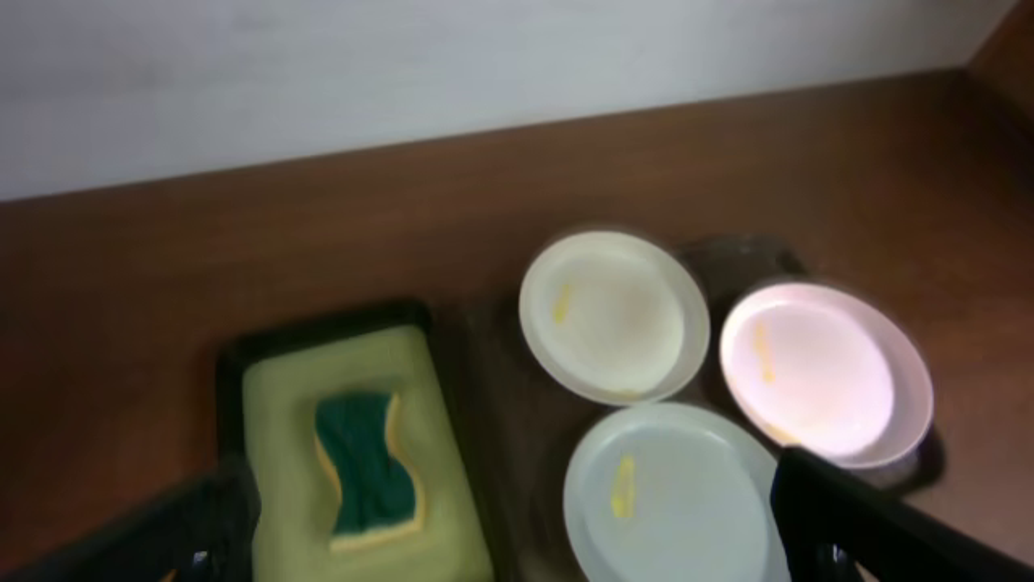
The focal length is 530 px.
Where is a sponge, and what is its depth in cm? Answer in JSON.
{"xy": [372, 476], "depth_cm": 40.2}
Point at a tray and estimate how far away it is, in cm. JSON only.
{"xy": [525, 422], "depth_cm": 46.8}
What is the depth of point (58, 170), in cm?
58.7
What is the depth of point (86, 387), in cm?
46.4
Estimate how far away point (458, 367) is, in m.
0.495
